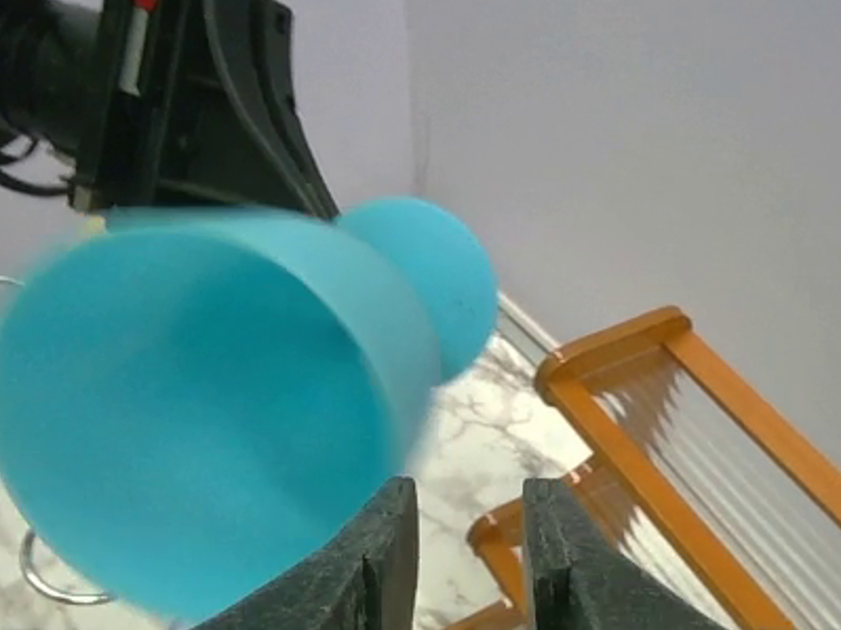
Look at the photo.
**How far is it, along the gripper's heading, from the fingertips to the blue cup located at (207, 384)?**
Estimated 4.4 cm.

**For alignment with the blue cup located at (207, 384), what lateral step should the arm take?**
My estimate is 6.3 cm to the left.

